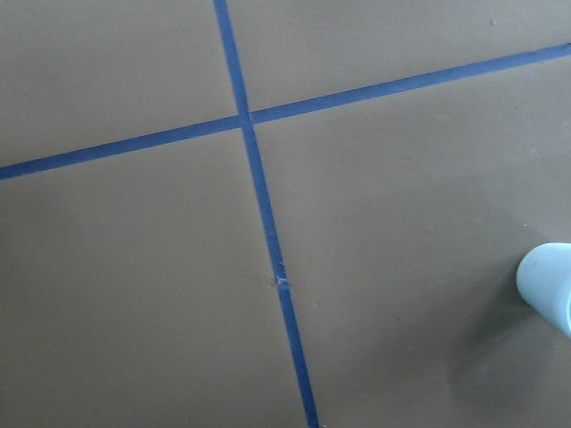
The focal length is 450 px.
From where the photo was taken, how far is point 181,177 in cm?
35.1

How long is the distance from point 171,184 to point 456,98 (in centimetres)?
23.5

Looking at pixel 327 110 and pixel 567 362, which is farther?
pixel 567 362

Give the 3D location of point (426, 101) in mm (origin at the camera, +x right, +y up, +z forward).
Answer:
(112, 90, 353)

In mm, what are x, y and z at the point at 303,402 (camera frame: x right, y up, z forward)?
(15, -158, 369)

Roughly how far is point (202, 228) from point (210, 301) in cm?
5.9

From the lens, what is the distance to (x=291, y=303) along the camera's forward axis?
36.3 centimetres

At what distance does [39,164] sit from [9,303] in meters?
0.113

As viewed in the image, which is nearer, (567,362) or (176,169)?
(176,169)

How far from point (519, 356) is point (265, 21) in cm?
34.5

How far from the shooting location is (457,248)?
364mm

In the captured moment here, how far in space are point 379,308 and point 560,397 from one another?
17.9 centimetres

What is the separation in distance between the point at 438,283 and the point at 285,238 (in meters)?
0.132

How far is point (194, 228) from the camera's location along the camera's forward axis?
35.5 centimetres

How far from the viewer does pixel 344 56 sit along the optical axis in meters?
0.348

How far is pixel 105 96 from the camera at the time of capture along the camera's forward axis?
0.345m

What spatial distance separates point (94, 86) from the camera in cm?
34.4

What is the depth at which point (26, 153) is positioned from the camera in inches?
13.63

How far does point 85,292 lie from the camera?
356 millimetres

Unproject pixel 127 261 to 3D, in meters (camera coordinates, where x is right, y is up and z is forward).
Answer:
(-0.125, -0.038, 0.355)
